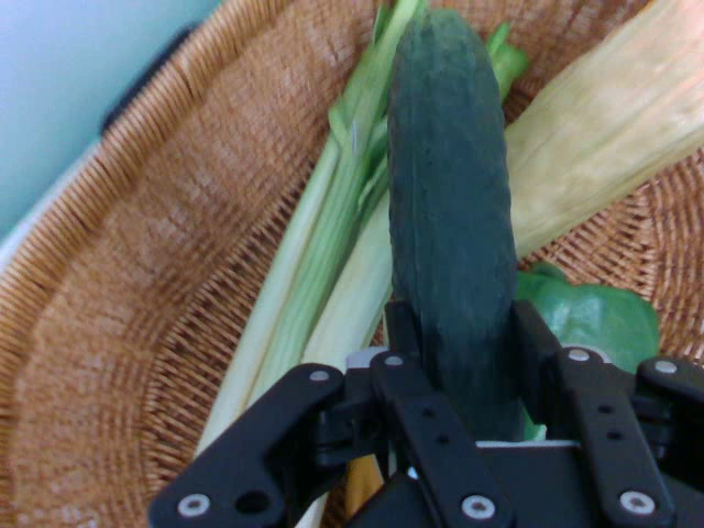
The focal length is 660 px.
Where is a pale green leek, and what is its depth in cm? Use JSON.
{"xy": [320, 265], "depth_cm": 28.4}
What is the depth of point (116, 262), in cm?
28.2
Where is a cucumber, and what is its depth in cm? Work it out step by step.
Location: (451, 210)
Endpoints: (390, 229), (510, 222)
Size in the image = √((510 - 390)² + (229 - 222)²) = 120 px
Physical size ≈ 3.2 cm
Depth = focal length × physical size / size in the image = 660 × 3.2 / 120 = 17.6 cm
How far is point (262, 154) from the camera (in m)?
0.310
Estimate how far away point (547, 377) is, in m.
0.142
